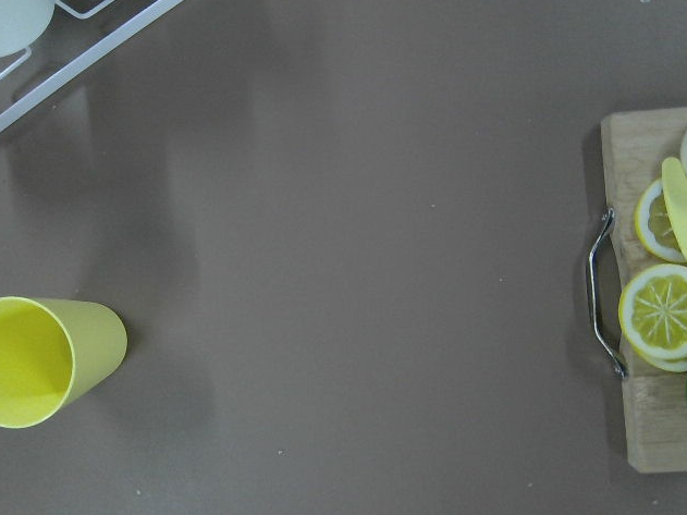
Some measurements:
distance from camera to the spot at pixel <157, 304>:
36.8 cm
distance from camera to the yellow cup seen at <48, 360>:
35.5 cm
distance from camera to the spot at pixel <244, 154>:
36.5 cm
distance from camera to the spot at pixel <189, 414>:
36.5 cm
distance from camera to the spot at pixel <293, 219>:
36.2 cm
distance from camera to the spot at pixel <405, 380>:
35.4 cm
